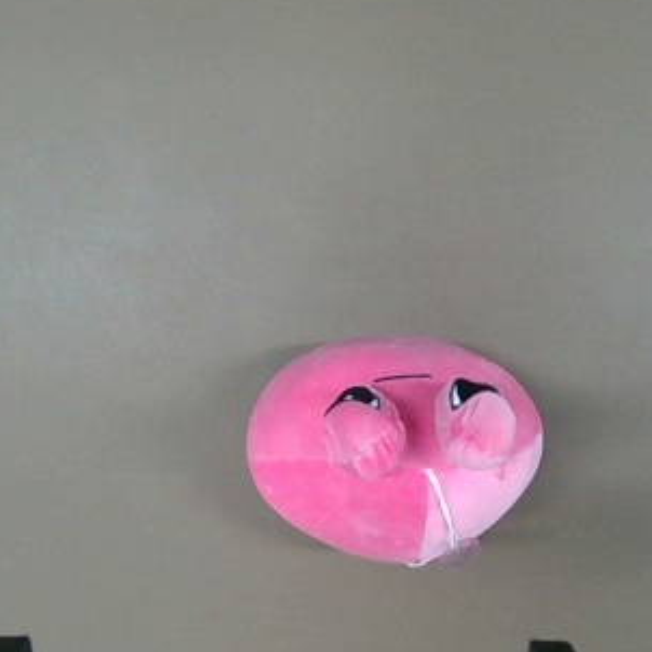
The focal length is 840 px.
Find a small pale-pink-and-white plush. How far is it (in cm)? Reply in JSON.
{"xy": [396, 445], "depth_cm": 44.4}
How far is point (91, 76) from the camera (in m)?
0.61
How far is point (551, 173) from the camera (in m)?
0.61
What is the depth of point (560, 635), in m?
0.64
